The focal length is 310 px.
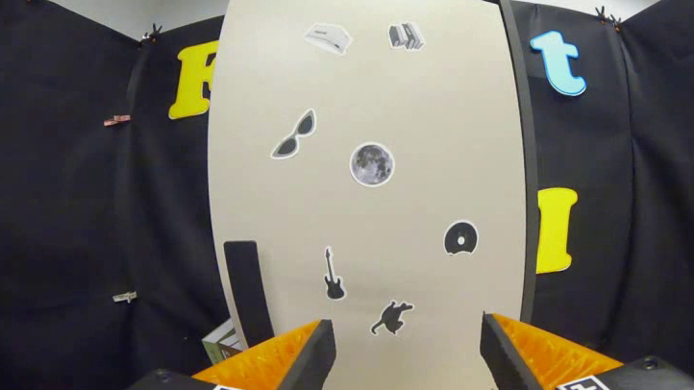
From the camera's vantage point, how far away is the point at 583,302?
0.86m

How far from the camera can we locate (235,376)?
0.10 metres

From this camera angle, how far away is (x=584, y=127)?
849 mm

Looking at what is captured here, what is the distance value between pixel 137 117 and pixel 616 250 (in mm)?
1946

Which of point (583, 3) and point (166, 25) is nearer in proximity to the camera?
point (583, 3)

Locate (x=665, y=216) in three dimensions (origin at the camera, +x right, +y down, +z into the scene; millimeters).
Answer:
(1108, 101, 681)

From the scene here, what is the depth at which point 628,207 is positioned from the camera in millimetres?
815

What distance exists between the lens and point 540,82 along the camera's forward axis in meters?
0.87

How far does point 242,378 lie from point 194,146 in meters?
1.06

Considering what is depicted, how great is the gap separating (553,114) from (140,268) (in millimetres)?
1658

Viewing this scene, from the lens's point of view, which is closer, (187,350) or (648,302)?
(648,302)

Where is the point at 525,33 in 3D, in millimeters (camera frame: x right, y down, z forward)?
(614, -681, 860)

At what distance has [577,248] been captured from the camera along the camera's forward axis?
86.6cm

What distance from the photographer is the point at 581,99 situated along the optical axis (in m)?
0.84

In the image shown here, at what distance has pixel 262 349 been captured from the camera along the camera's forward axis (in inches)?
4.82

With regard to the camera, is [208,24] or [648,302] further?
[208,24]

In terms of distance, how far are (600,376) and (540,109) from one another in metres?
1.07
